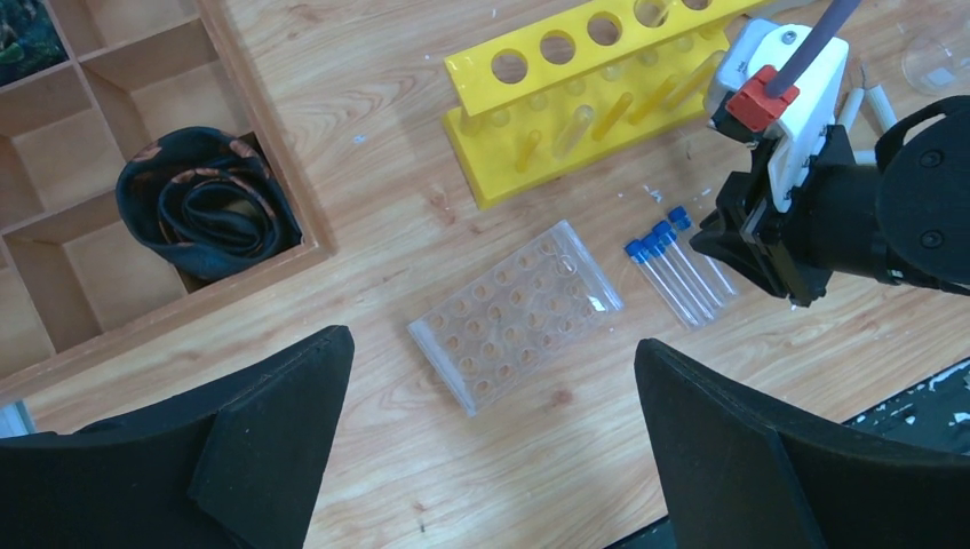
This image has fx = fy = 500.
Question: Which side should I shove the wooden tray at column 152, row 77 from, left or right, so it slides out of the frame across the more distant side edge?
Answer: left

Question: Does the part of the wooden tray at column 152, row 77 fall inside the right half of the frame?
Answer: no

